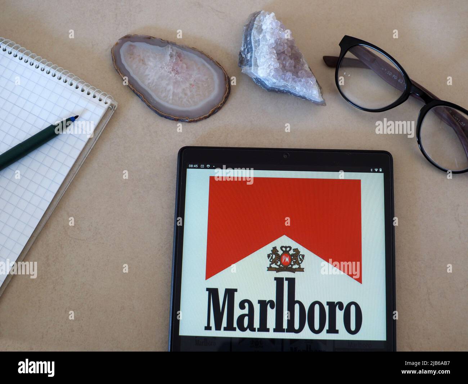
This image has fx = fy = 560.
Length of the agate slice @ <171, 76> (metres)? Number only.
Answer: 0.090
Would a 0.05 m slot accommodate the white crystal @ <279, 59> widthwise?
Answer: yes
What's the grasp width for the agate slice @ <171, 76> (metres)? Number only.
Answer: 0.052
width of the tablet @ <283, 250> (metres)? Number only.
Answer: 0.147
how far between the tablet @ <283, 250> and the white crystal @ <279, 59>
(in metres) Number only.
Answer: 0.131
